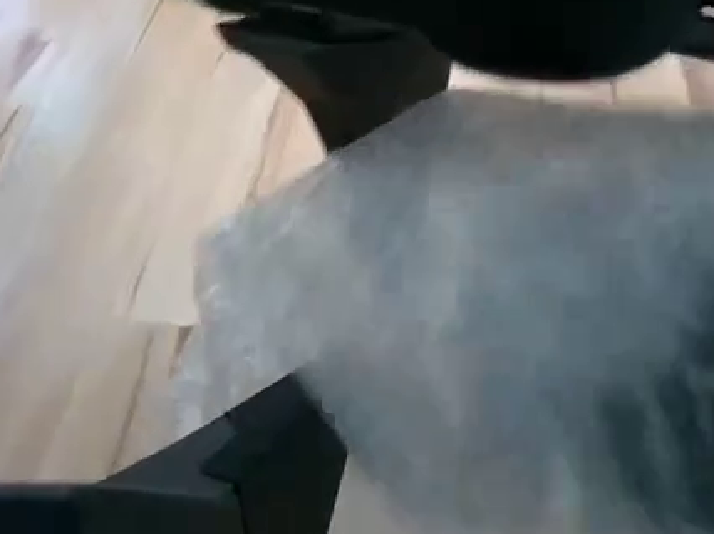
Right now, the bubble wrap sheet at x=498, y=267 is 1.1 inches from the gripper tips.
